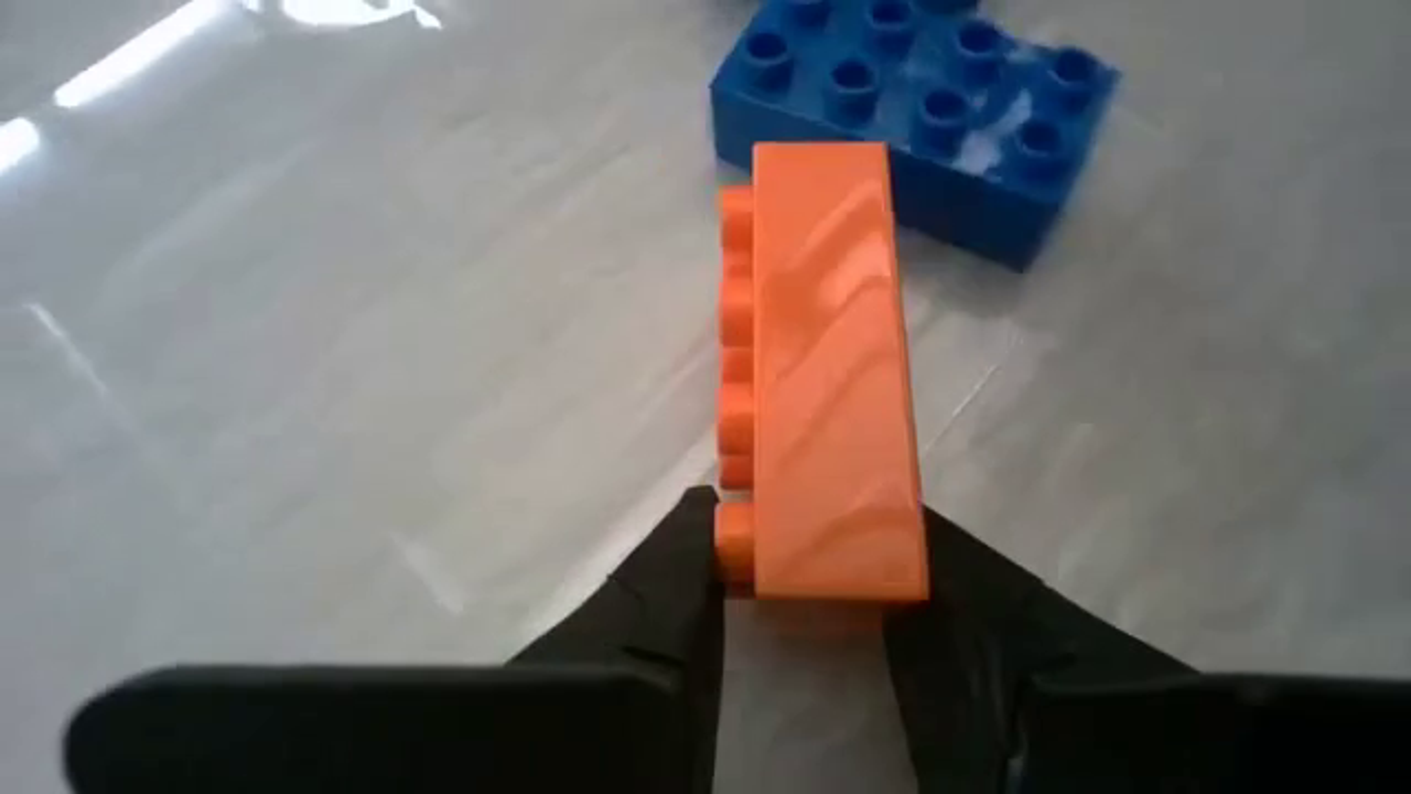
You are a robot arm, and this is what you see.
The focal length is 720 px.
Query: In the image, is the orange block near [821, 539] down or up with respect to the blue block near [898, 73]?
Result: down
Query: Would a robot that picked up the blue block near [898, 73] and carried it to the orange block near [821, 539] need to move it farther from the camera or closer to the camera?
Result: closer
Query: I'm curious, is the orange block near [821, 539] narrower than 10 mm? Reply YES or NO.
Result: NO.
